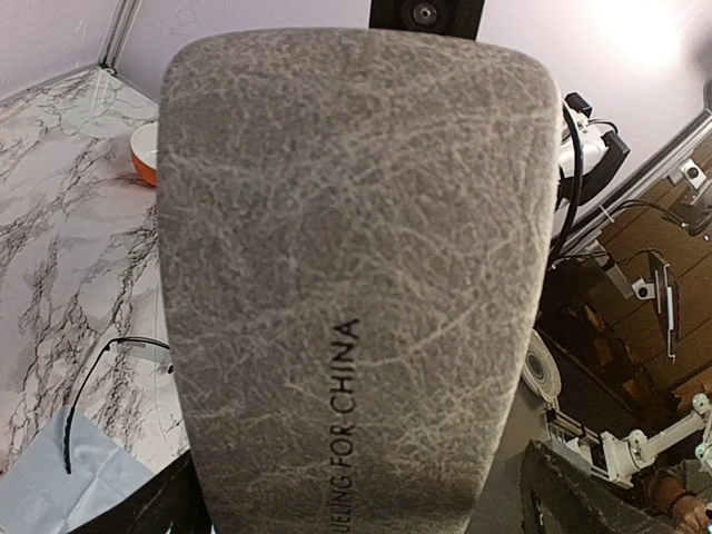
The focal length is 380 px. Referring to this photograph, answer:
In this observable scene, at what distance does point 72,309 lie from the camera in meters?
0.311

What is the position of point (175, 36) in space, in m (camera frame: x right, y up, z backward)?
(-0.366, 0.465, -0.569)

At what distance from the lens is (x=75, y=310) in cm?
31.2

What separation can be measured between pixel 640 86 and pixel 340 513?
0.784m

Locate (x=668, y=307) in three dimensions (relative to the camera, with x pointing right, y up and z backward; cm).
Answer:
(56.0, -6.0, -53.2)

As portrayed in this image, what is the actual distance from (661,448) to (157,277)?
1131 millimetres

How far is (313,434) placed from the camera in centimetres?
6.6

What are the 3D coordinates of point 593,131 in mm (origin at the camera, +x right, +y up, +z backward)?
(246, 152, -329)

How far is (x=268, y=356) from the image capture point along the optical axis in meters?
0.062

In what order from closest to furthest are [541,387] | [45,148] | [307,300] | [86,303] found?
[307,300] → [86,303] → [45,148] → [541,387]

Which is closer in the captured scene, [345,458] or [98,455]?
[345,458]

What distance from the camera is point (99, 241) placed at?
0.373 m

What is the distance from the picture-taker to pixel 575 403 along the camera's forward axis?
113.02 inches

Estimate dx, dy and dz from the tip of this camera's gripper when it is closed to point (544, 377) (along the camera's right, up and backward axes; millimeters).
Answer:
(443, -198, -730)

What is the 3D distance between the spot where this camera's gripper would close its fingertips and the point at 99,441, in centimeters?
30.8

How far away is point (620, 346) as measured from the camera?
3.321m

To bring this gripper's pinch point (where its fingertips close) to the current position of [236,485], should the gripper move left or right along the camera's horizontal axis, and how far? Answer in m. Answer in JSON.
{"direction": "left", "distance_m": 0.029}

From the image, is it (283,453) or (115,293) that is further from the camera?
(115,293)

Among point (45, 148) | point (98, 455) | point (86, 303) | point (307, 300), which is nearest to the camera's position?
point (307, 300)

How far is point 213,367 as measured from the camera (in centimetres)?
6.3

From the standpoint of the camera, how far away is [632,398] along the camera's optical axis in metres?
3.474

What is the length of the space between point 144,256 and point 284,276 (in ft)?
1.413

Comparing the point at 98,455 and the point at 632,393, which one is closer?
the point at 98,455

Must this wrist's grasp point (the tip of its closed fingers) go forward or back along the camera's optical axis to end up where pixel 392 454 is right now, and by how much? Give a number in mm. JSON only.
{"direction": "back", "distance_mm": 26}

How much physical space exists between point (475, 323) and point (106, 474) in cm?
35.1

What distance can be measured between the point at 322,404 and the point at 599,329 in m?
4.005

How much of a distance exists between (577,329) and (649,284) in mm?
3002
